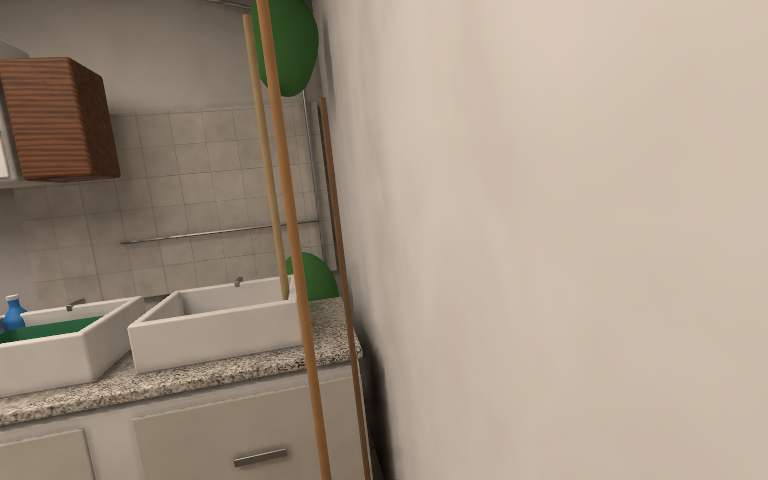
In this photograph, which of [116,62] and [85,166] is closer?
[85,166]

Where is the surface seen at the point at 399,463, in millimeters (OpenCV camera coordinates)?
(55, 791, 1386)

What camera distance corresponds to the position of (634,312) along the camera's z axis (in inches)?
10.76

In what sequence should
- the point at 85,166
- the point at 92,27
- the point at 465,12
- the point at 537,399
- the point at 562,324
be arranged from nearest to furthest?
the point at 562,324, the point at 537,399, the point at 465,12, the point at 85,166, the point at 92,27

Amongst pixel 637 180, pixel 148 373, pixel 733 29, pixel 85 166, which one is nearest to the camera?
pixel 733 29

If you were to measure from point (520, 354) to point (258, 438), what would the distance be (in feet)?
4.057

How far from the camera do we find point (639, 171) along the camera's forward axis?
0.835ft

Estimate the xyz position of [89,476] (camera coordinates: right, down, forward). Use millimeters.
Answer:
(-952, 765, 1268)

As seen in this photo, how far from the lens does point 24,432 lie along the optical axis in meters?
1.224

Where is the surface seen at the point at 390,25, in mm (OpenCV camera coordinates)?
(13, -429, 784)

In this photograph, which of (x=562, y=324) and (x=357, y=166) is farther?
(x=357, y=166)

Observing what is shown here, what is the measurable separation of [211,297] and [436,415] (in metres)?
1.386

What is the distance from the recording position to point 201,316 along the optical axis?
139.0cm

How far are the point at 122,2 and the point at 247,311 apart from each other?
2.100 meters

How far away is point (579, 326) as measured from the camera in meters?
0.333

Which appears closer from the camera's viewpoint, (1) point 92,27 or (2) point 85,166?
(2) point 85,166

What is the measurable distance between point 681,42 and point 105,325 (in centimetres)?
178.2

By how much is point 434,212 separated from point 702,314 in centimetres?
46.0

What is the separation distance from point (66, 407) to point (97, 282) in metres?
1.369

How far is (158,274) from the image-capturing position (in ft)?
7.935

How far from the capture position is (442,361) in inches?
28.73

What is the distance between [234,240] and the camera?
2.487 meters

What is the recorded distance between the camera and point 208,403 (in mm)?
1326
